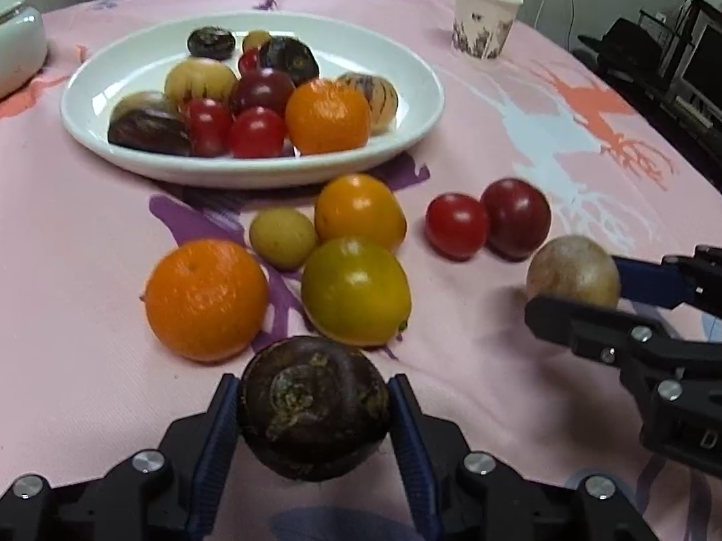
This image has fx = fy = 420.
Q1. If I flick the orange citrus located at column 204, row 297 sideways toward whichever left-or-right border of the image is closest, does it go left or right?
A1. left

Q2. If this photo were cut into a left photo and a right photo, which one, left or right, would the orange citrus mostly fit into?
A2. left

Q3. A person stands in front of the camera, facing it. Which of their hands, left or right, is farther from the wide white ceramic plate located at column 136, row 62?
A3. left

